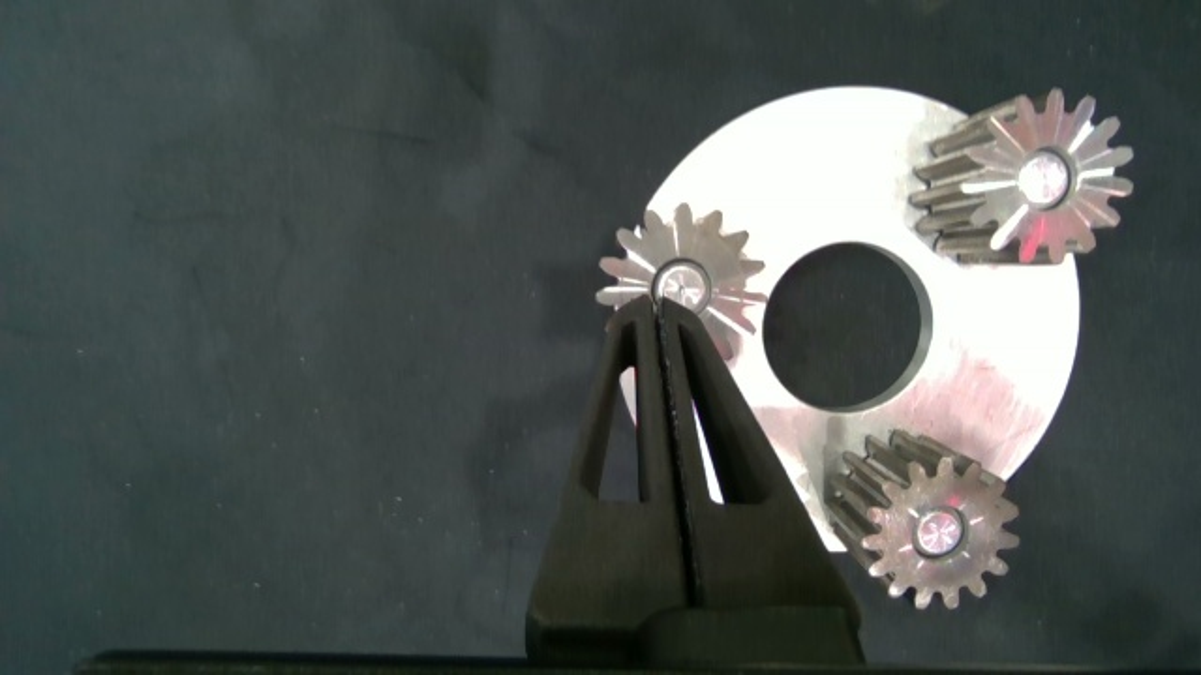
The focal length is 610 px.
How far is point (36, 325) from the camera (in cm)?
18.4
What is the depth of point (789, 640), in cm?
6.0
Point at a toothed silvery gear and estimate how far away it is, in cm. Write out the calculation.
Location: (1023, 184)
Edge pixels: (1021, 96), (1021, 261)
Size in pixels = 261 - 96 = 165 px
Real size ≈ 3.9 cm
Distance = focal length × real size / size in pixels = 610 × 3.9 / 165 = 14.4 cm
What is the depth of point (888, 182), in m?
0.169
